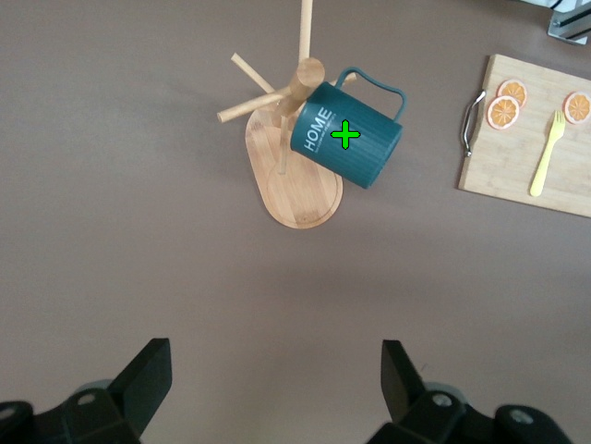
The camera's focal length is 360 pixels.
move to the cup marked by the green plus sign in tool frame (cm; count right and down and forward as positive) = (+5.7, -13.6, +20.5)
